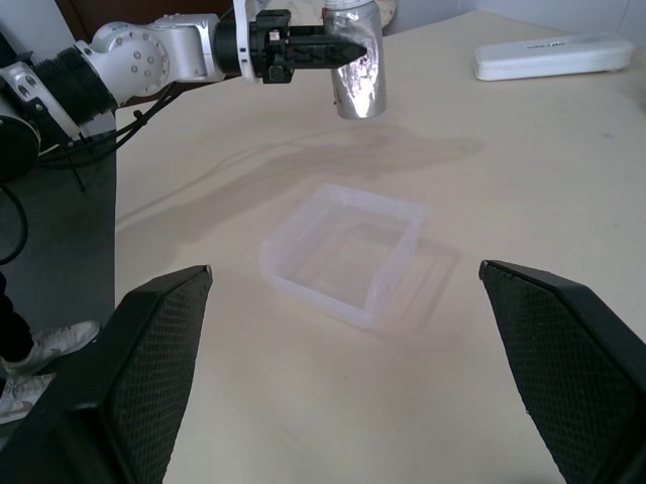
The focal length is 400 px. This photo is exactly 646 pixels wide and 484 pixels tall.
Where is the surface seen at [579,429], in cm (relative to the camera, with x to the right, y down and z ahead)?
(4.4, 3.2, 6.6)

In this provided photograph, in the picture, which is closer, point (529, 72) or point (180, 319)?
point (180, 319)

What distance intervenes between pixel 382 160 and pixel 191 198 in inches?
8.73

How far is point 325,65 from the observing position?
347 millimetres

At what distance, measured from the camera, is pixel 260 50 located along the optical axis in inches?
13.42

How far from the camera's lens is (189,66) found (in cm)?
35.6

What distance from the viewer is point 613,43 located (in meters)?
0.51

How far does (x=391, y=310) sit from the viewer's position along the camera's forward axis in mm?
297

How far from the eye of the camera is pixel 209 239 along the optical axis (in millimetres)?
395

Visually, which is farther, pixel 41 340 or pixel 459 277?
pixel 41 340

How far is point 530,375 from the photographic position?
8.0 centimetres

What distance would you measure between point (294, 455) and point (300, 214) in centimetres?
20.5

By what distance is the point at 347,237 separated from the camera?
1.194 feet

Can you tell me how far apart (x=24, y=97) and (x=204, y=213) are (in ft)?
0.60

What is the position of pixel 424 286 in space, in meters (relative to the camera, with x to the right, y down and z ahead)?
(0.084, 0.036, 0.307)

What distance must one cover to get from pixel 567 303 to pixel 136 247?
15.86 inches

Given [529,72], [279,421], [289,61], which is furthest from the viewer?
[529,72]

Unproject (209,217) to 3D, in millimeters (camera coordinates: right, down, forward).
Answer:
(-113, -25, 424)

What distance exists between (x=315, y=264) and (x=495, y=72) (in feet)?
1.39

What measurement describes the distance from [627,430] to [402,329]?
231 millimetres

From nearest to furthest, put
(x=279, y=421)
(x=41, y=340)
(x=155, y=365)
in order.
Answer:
1. (x=155, y=365)
2. (x=279, y=421)
3. (x=41, y=340)

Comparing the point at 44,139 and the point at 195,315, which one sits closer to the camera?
the point at 195,315

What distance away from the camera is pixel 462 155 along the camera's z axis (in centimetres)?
43.2
